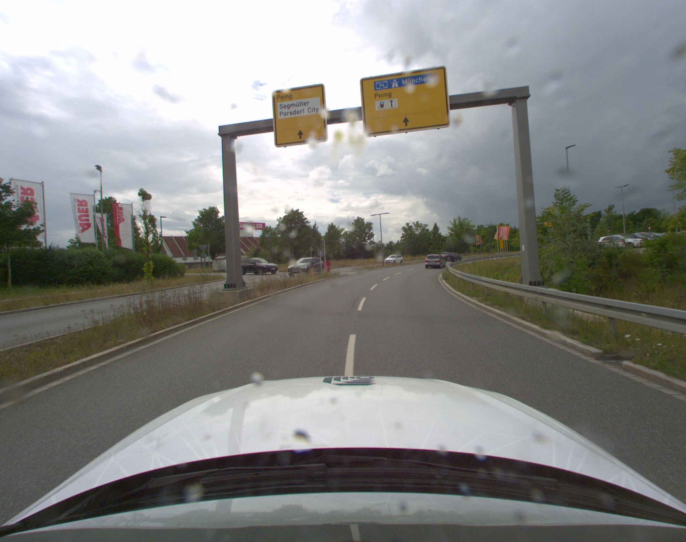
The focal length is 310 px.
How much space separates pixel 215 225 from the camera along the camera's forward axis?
2284 inches

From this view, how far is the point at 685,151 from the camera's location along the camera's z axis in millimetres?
9673

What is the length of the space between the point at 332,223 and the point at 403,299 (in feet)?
165

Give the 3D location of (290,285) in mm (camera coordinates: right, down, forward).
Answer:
(-2651, 715, 16138)

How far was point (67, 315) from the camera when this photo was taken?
9.75 meters

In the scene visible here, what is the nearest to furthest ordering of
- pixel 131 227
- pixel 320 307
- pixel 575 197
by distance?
pixel 320 307 < pixel 575 197 < pixel 131 227

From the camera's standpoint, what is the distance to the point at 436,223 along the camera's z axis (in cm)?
6937

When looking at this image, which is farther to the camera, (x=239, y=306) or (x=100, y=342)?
(x=239, y=306)

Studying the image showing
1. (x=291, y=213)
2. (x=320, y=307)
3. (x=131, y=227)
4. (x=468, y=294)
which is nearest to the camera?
(x=320, y=307)

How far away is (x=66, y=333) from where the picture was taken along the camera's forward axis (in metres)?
6.79

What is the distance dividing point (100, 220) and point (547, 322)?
3989 centimetres

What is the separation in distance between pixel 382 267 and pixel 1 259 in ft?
101

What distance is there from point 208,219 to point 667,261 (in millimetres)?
59295

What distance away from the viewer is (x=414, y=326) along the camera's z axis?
7.08m

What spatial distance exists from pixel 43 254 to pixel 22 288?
7.60 ft

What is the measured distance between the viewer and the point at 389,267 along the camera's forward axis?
122ft

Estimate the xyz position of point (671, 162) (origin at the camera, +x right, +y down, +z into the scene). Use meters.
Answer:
(10.88, -3.54, 10.18)

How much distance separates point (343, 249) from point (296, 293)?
57175 millimetres

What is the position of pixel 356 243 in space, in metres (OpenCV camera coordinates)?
(2.98, -5.97, 67.60)

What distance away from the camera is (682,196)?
9.72 m

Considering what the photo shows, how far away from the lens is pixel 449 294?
13.2 metres

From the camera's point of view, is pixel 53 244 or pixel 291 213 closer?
pixel 53 244

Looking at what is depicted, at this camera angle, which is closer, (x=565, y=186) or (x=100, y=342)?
(x=100, y=342)
